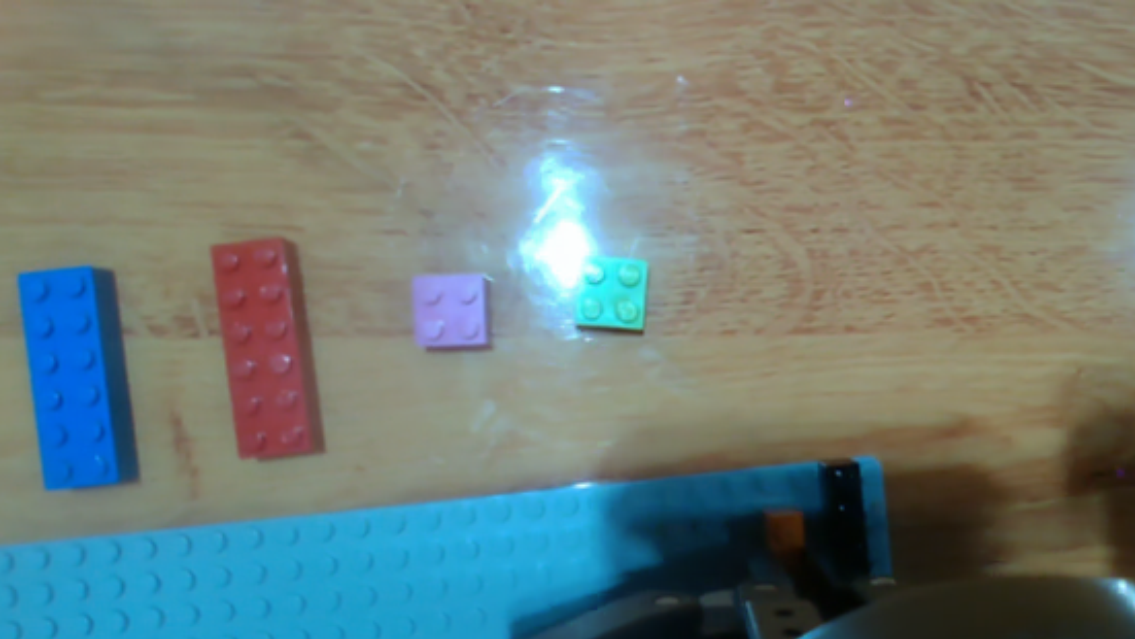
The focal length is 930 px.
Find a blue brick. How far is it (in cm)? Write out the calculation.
Position in the image: (69, 295)
Opposite edges: (64, 268), (91, 485)
Size in pixels = √((91 - 64)² + (485 - 268)²) = 219 px
Actual size ≈ 4.8 cm
Distance = focal length × actual size / size in pixels = 930 × 4.8 / 219 = 20.4 cm
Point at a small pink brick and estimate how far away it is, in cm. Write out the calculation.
Position in the image: (450, 297)
Opposite edges: (413, 311), (487, 311)
Size in pixels = 487 - 413 = 74 px
Actual size ≈ 1.7 cm
Distance = focal length × actual size / size in pixels = 930 × 1.7 / 74 = 21.4 cm
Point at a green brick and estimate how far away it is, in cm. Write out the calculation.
Position in the image: (614, 281)
Opposite edges: (608, 328), (614, 259)
Size in pixels = √((614 - 608)² + (328 - 259)²) = 69 px
Actual size ≈ 1.6 cm
Distance = focal length × actual size / size in pixels = 930 × 1.6 / 69 = 21.6 cm
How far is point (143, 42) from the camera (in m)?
0.216
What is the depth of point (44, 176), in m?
0.215
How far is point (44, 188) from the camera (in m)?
0.215
